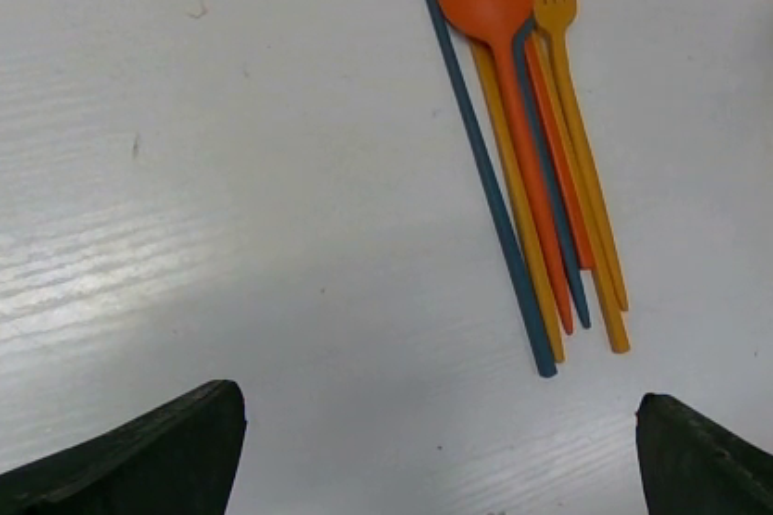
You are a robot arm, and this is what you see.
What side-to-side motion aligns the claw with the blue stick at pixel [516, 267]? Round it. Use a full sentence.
Centering the tool tip on the blue stick at pixel [516, 267] calls for a sideways translation of 3cm to the right.

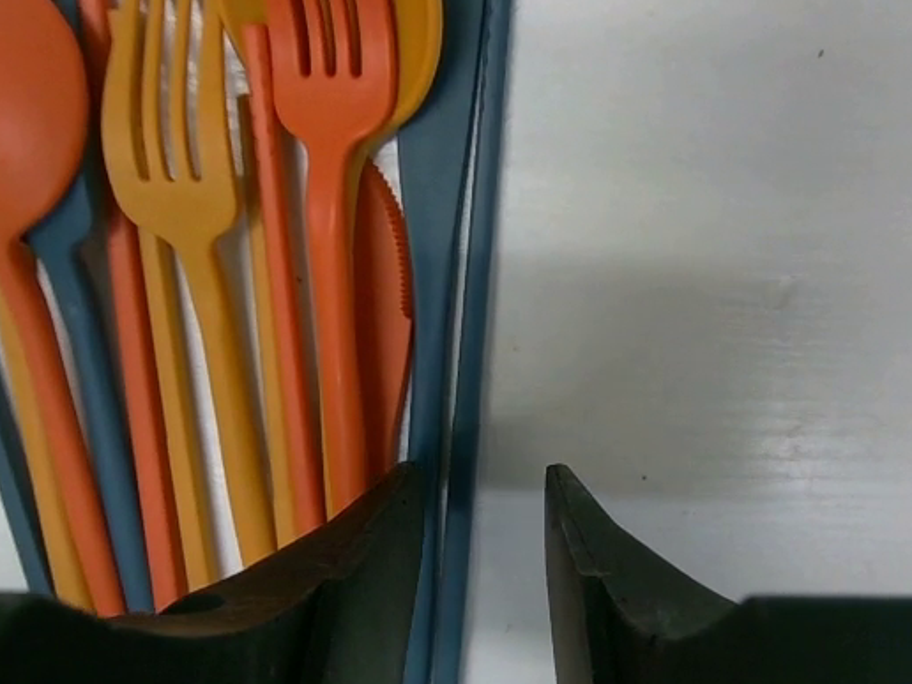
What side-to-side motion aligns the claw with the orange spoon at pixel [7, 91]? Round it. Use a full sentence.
Centering the tool tip on the orange spoon at pixel [7, 91] calls for a sideways translation of 8cm to the left.

